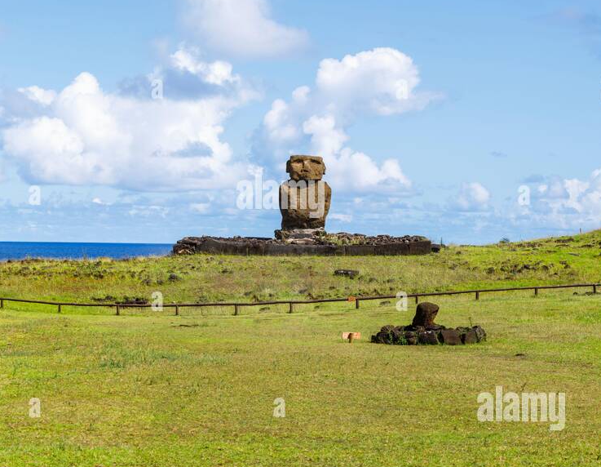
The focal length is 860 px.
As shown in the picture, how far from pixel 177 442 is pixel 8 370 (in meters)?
7.34

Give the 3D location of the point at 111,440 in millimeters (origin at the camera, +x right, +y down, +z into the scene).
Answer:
(-2771, 3027, 12583)

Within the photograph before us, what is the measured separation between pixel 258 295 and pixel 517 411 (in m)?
25.8

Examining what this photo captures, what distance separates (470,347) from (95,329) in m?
11.5

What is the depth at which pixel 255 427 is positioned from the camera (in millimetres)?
13451

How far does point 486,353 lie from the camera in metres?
22.1

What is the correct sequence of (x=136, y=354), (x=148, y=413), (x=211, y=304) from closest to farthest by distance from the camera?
(x=148, y=413) < (x=136, y=354) < (x=211, y=304)

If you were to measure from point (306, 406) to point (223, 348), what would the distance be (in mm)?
7983

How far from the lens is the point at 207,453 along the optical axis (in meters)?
11.9

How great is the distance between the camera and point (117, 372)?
1842cm

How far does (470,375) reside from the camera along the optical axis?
18726 mm

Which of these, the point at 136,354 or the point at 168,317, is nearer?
the point at 136,354

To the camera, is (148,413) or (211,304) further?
(211,304)

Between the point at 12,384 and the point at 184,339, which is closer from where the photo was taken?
the point at 12,384

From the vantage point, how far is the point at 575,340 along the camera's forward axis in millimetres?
23960

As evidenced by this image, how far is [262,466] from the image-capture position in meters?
11.2

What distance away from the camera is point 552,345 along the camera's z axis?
76.2 feet

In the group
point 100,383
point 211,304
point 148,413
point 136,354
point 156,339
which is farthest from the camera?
point 211,304

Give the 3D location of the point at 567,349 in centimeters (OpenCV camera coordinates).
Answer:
(690, 301, 2255)

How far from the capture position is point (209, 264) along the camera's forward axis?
1906 inches

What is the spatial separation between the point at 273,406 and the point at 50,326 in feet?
45.2

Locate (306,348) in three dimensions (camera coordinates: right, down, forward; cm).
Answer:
(15, 304, 2294)

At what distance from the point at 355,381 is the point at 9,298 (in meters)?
19.8
